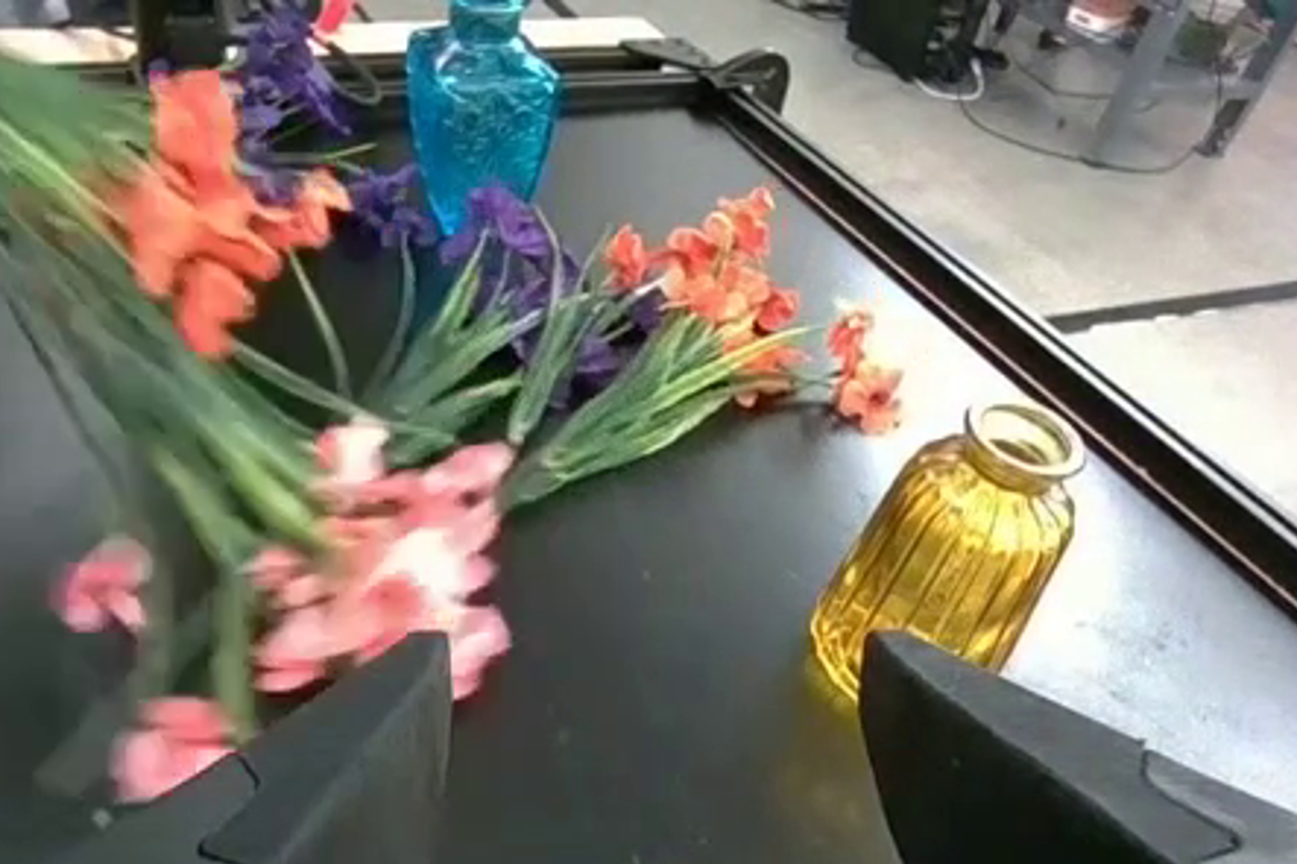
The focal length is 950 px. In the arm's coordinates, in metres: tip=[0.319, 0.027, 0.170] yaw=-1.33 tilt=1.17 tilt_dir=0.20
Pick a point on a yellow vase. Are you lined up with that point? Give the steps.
Yellow vase: at (961, 543)
Spot straight below the gripper: below the image
Gap right in the image ≈ 0.108 m
Gap up in the image ≈ 0.131 m
Image right, in the arm's axes = (cos(yaw), sin(yaw)) = (cos(-1.33), sin(-1.33)) = (0.238, -0.971)
Image up, in the arm's axes = (-sin(yaw), cos(yaw)) = (0.971, 0.238)
Move = gap right × image right + gap up × image up = 0.108 × (0.238, -0.971) + 0.131 × (0.971, 0.238) = (0.153, -0.074) m
Target = tip + move = (0.319, 0.027) + (0.153, -0.074) = (0.472, -0.047) m
Length of the move = √(0.153² + (-0.074)²) = 0.170 m
Lined up (within 0.02 m)? 0.170 ≥ 0.02, so no
